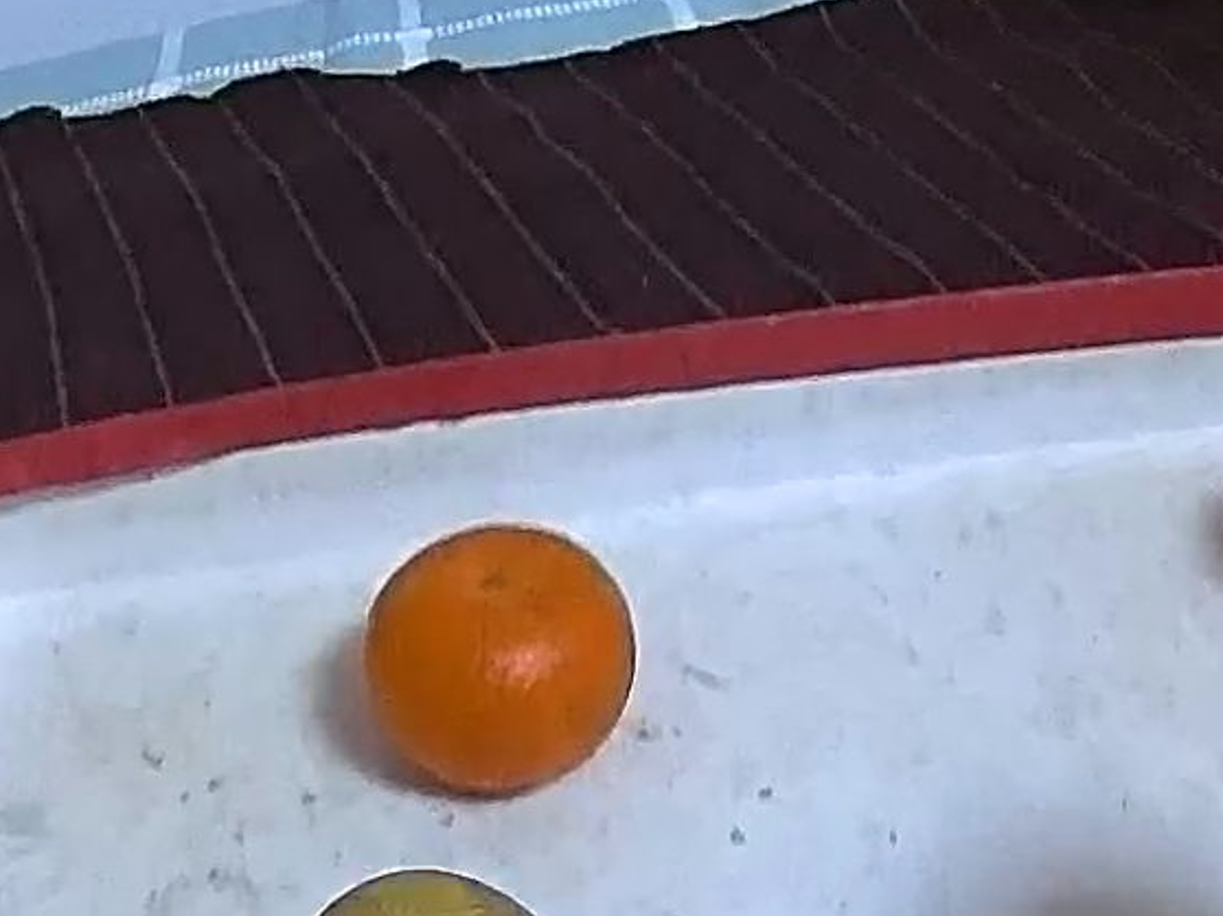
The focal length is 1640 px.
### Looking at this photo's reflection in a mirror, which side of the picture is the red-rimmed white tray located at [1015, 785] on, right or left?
left

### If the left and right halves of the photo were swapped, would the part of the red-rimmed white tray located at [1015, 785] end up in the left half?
yes

